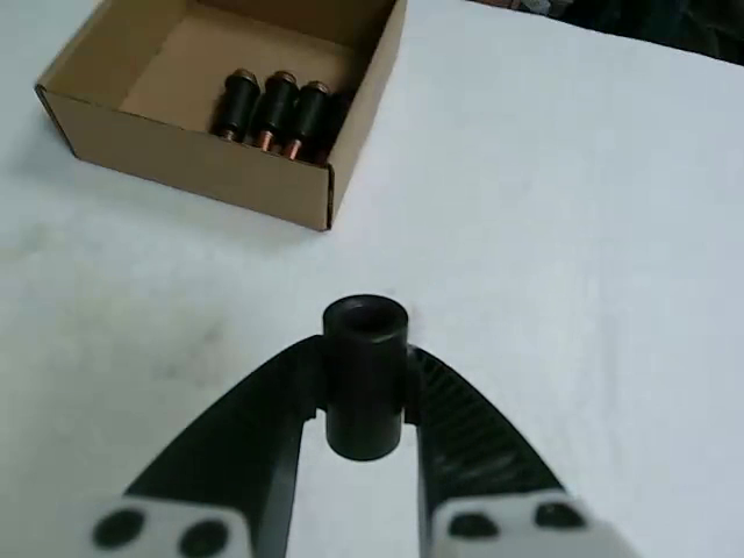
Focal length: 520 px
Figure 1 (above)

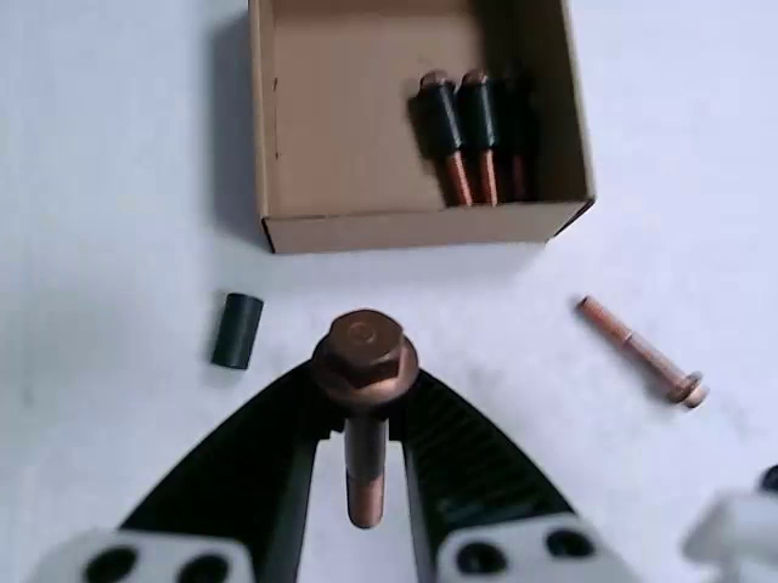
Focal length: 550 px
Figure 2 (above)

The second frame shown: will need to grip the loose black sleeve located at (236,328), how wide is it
My estimate is 1.9 cm.
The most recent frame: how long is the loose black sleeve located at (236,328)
Probably 3.9 cm.
